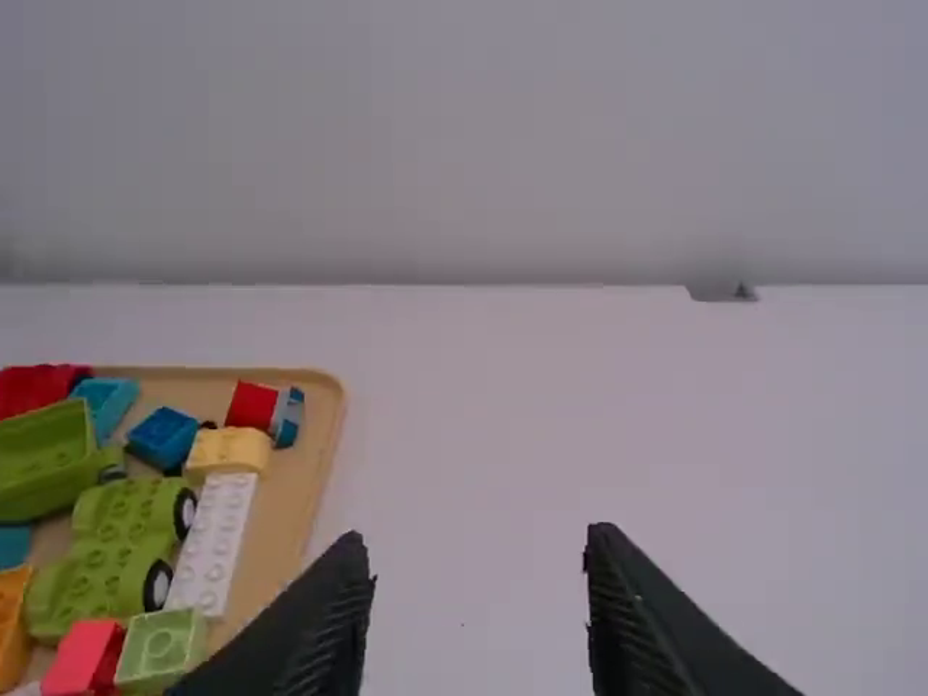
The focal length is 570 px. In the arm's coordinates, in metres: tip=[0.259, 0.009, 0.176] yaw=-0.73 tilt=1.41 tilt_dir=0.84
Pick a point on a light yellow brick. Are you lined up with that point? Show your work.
Light yellow brick: pixel (228, 453)
Going straight down, the gripper lands: below the picture
Offset right in the picture ≈ -0.162 m
Offset up in the picture ≈ 0.204 m
Picture right, in the arm's axes = (cos(yaw), sin(yaw)) = (cos(-0.73), sin(-0.73)) = (0.745, -0.667)
Picture up, in the arm's axes = (-sin(yaw), cos(yaw)) = (0.667, 0.745)
Move = offset right * picture right + offset up * picture up = -0.162 * (0.745, -0.667) + 0.204 * (0.667, 0.745) = (0.015, 0.260) m
Goal = tip + move = (0.259, 0.009) + (0.015, 0.260) = (0.274, 0.269) m
Distance to move = sqrt(0.015^2 + 0.260^2) = 0.260 m
Lined up (within 0.02 m)? 0.260 >= 0.02, so no
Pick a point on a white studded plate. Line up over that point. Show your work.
White studded plate: pixel (213, 544)
Going straight down, the gripper lands: below the picture
Offset right in the picture ≈ -0.154 m
Offset up in the picture ≈ 0.144 m
Picture right, in the arm's axes = (cos(yaw), sin(yaw)) = (cos(-0.73), sin(-0.73)) = (0.745, -0.667)
Picture up, in the arm's axes = (-sin(yaw), cos(yaw)) = (0.667, 0.745)
Move = offset right * picture right + offset up * picture up = -0.154 * (0.745, -0.667) + 0.144 * (0.667, 0.745) = (-0.019, 0.210) m
Goal = tip + move = (0.259, 0.009) + (-0.019, 0.210) = (0.240, 0.219) m
Distance to move = sqrt((-0.019)^2 + 0.210^2) = 0.211 m
Lined up to begin with (within 0.02 m)? 0.211 >= 0.02, so no
